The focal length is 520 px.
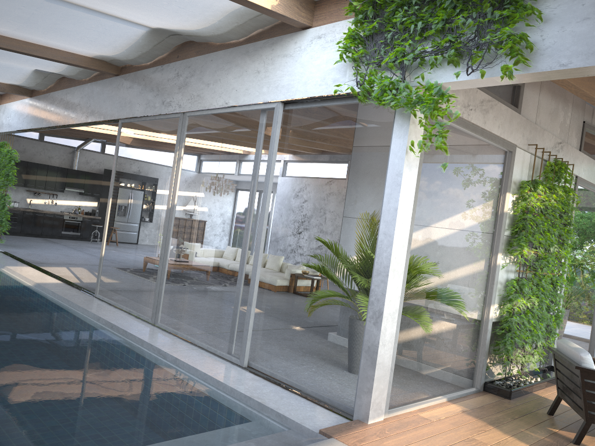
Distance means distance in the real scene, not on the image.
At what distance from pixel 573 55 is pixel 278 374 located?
362 centimetres

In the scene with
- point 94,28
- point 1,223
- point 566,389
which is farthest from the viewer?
point 1,223

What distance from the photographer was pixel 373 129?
14.6ft

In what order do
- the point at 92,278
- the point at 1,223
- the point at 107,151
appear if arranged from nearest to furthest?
the point at 92,278 < the point at 1,223 < the point at 107,151

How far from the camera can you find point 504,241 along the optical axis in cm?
558

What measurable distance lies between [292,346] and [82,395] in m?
1.85

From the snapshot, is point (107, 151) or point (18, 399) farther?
point (107, 151)

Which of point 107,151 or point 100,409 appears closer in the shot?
point 100,409

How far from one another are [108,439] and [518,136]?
4770 mm

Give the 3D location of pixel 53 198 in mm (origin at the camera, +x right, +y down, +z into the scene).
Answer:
(-7959, -804, 16785)

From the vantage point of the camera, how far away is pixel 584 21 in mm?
3231

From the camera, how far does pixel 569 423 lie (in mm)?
4824

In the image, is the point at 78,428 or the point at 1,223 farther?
the point at 1,223

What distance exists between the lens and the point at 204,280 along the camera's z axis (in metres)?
5.86

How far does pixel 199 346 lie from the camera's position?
5777mm

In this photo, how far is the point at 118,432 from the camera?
3.53 meters

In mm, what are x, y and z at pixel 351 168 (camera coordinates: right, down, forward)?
(479, -484, 4595)

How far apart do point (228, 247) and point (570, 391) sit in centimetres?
357

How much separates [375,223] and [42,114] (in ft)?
28.4

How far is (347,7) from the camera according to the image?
14.2 feet

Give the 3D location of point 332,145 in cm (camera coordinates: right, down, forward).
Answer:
(33, -72, 478)

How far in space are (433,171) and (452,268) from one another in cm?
101

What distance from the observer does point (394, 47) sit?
4164 mm
